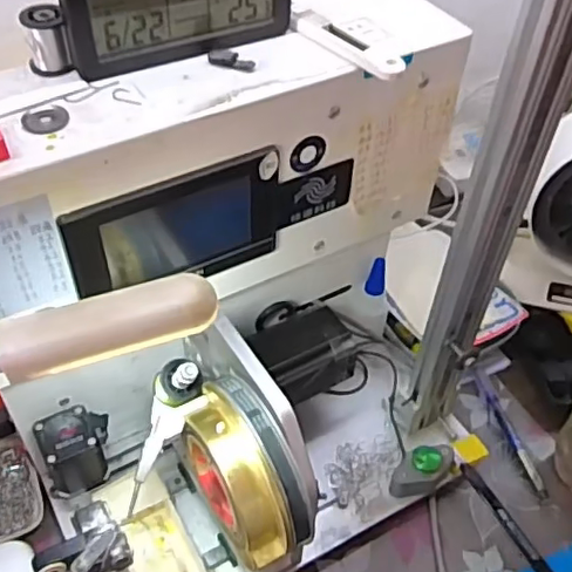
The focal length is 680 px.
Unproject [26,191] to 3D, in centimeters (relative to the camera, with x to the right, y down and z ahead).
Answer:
(-13.4, -4.9, 34.5)

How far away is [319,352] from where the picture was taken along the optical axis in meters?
0.551

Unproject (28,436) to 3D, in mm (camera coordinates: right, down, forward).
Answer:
(-202, 118, 519)

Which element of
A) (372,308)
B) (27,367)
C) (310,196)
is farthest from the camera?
(372,308)

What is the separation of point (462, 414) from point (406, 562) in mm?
162

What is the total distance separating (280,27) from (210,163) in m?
0.103

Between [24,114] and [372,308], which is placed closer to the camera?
[24,114]

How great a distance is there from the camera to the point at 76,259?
0.388 meters

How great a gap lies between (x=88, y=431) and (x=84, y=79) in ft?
0.856

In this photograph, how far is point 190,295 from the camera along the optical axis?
26.4cm

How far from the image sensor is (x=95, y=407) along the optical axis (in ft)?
1.818

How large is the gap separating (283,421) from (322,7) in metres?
0.281

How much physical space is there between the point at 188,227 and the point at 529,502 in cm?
42.9

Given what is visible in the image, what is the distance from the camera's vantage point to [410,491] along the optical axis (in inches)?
22.14

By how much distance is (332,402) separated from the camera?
641 mm

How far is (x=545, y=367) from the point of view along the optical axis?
0.679 meters

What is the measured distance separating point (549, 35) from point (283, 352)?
30.5 cm

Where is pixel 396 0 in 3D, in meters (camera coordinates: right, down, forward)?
(0.075, -0.193, 0.473)

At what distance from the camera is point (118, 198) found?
37.7cm

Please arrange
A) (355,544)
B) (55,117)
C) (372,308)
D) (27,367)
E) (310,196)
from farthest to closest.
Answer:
(372,308) → (355,544) → (310,196) → (55,117) → (27,367)

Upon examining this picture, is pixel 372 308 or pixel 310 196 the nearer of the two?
pixel 310 196

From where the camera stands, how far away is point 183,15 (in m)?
0.396

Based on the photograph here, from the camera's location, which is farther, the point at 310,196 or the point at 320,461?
the point at 320,461
